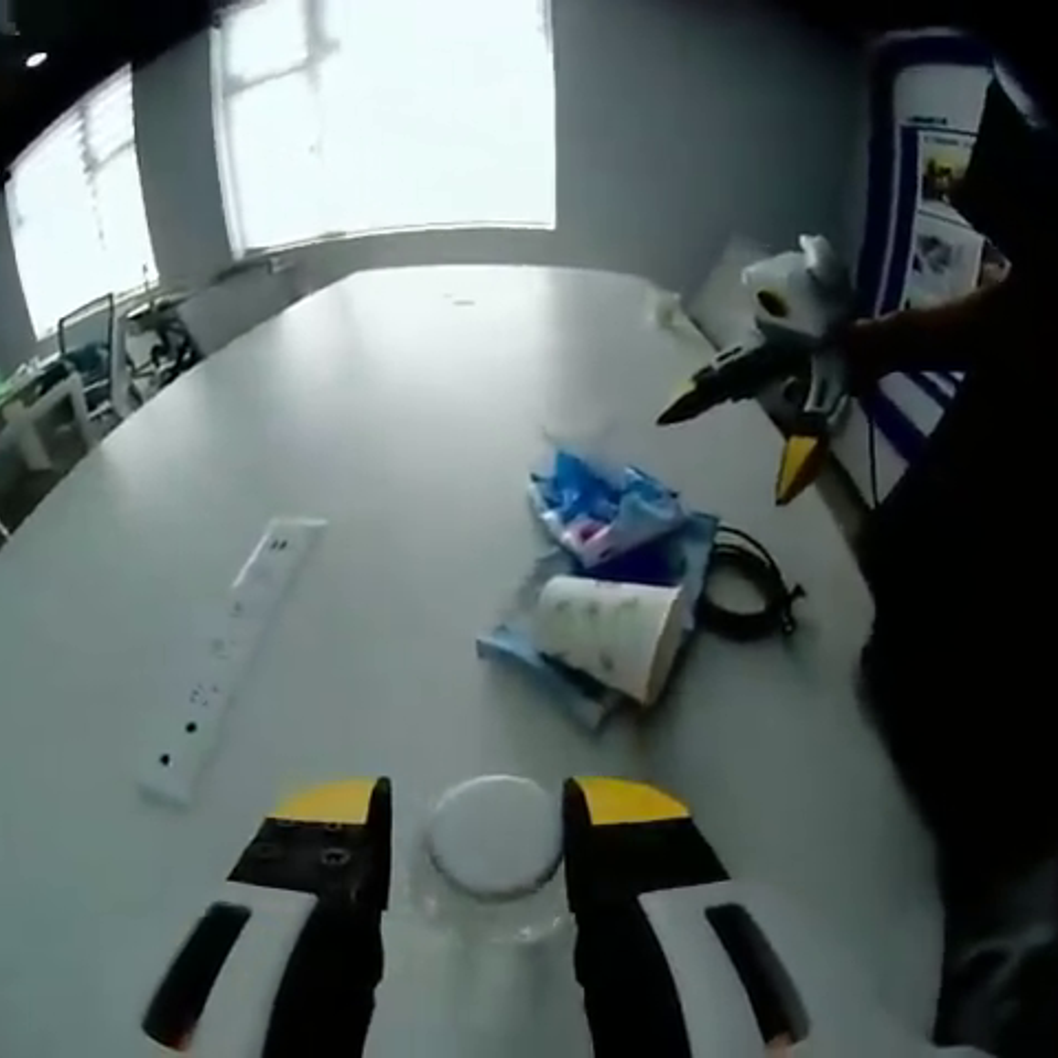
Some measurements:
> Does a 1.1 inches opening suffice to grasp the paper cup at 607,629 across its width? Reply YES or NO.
NO
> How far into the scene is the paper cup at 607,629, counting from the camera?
approximately 270 millimeters
